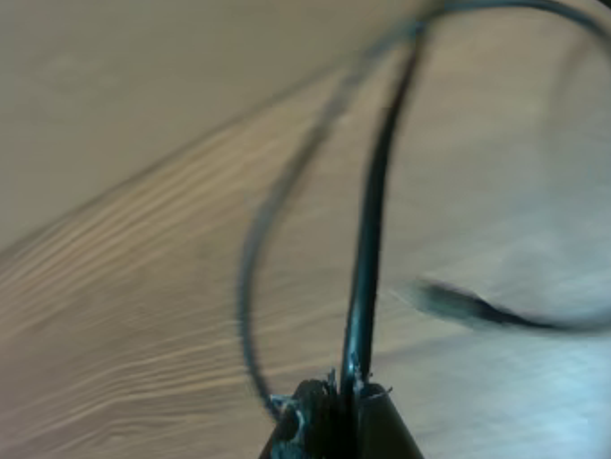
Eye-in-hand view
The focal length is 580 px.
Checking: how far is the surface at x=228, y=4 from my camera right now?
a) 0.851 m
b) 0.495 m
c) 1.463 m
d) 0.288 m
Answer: d) 0.288 m
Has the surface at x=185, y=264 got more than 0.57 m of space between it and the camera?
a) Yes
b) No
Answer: b) No
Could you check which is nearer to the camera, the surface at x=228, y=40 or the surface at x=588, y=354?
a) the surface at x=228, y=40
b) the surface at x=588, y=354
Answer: b) the surface at x=588, y=354
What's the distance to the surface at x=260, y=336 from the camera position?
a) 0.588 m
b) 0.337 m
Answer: b) 0.337 m
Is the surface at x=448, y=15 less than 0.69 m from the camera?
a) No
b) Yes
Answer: b) Yes
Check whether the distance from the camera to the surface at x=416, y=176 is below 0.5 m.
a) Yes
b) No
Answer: a) Yes
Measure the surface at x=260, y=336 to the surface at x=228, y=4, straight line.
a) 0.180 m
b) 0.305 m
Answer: a) 0.180 m
